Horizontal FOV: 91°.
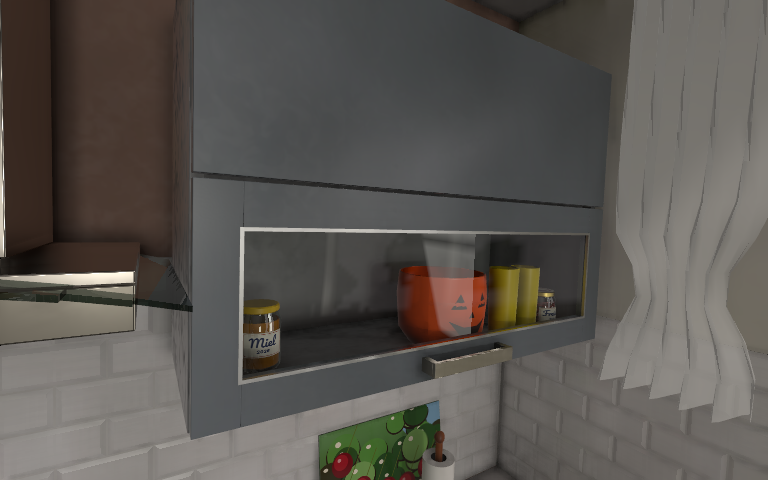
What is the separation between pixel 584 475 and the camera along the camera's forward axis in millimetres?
1054

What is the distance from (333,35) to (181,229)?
35.2 centimetres

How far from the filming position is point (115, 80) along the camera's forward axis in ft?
2.256

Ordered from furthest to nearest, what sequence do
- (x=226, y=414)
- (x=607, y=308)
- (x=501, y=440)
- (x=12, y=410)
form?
(x=501, y=440) > (x=607, y=308) > (x=12, y=410) > (x=226, y=414)

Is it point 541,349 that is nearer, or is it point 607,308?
point 541,349

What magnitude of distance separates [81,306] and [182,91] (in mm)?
335

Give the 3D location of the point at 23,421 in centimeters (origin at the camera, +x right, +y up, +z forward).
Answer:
(-61.4, -30.9, 64.6)

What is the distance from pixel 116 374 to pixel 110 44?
605mm

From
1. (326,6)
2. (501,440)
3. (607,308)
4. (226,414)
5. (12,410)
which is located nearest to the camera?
(226,414)

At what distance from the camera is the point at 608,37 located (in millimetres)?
1002

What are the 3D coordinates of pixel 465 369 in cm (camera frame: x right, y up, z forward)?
(14.1, -22.4, 65.5)

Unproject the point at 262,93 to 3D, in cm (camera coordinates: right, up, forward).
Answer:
(-15.4, 18.6, 48.1)

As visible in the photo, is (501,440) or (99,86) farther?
(501,440)

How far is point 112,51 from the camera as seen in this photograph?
2.240ft

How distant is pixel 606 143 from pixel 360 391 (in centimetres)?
80.5

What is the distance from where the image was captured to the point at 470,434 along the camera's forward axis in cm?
123.9

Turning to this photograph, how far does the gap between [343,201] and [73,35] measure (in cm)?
56.9

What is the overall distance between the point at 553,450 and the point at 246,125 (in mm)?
1218

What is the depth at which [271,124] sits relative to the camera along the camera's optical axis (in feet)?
1.606

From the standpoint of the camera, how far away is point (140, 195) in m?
0.719

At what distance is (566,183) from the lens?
83.6cm

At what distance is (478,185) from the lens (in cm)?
69.4

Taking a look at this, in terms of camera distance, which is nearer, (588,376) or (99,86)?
(99,86)
